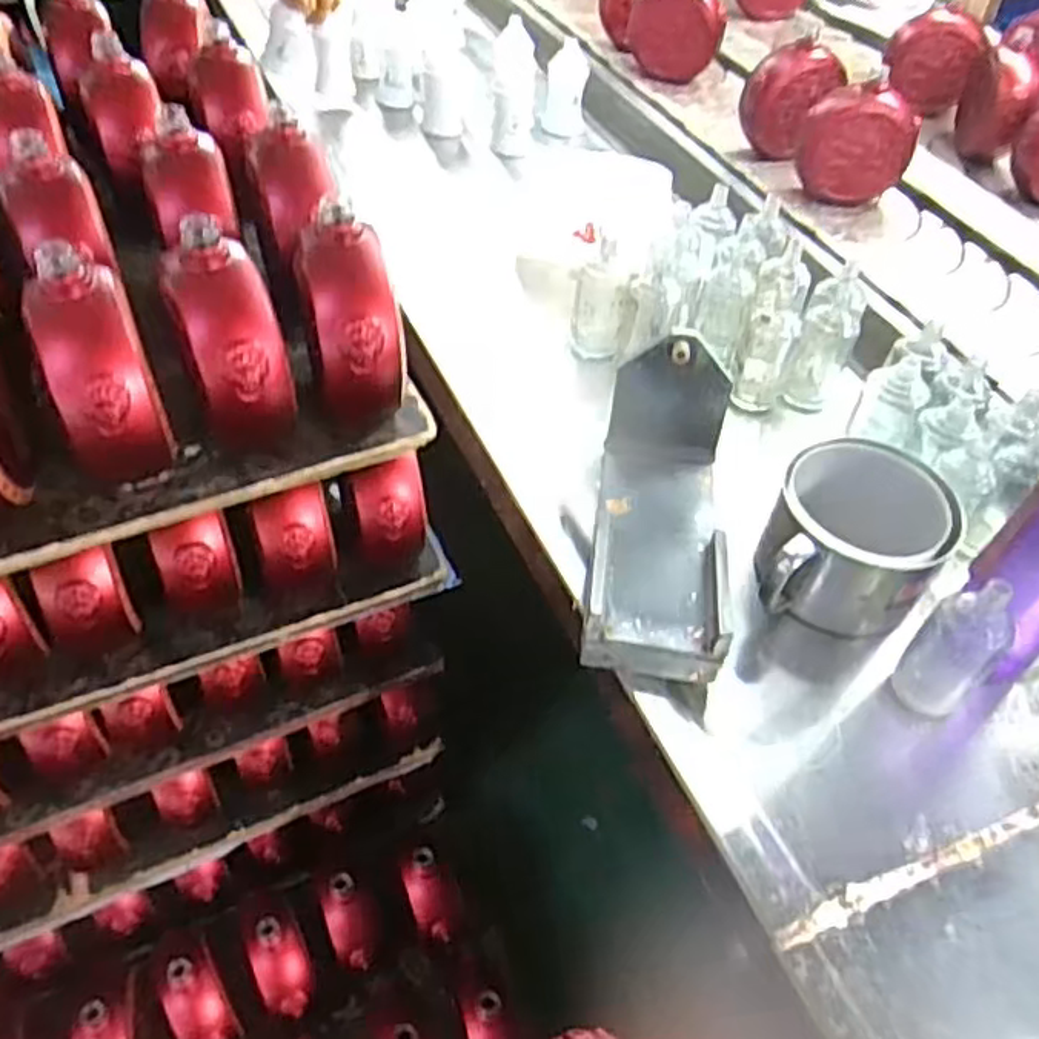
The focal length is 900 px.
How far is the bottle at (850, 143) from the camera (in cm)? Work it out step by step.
Edge pixels: (857, 82), (857, 207)
Actual size ~ 15.6 cm
Apparent size = 207 - 82 = 125 px
Distance = focal length * actual size / apparent size = 900 * 15.6 / 125 = 112.3 cm
